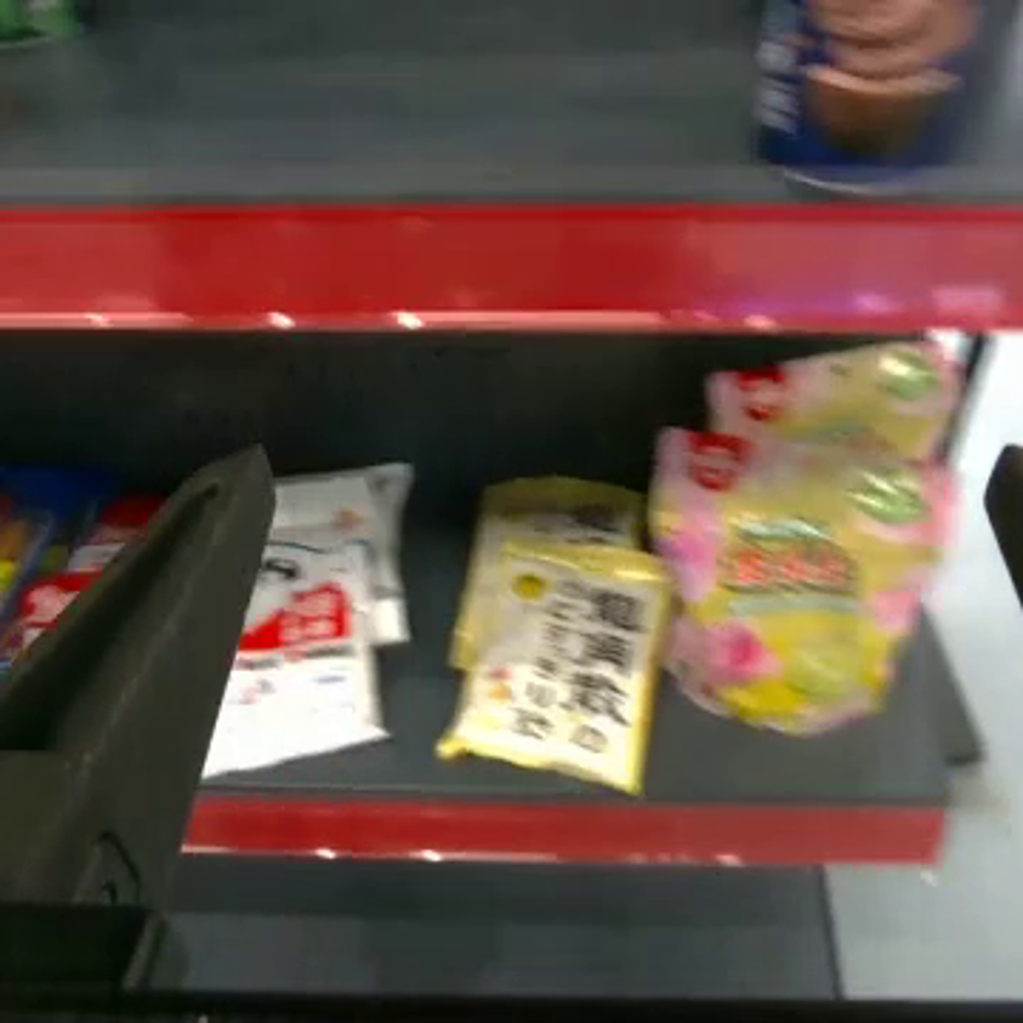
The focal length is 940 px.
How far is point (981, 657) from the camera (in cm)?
127.4
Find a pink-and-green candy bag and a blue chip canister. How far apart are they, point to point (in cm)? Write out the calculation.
Pink-and-green candy bag: pixel (802, 555), depth ≈ 56.8 cm
Blue chip canister: pixel (870, 69), depth ≈ 27.7 cm
Offset across the image ≈ 16.6 cm
Depth offset = 56.8 - 27.7 = 29.1 cm
Total distance = √(offset across the image² + depth offset²) = √(16.6² + 29.1²) = 33.5 cm
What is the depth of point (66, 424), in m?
0.781
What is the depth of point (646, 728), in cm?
64.1
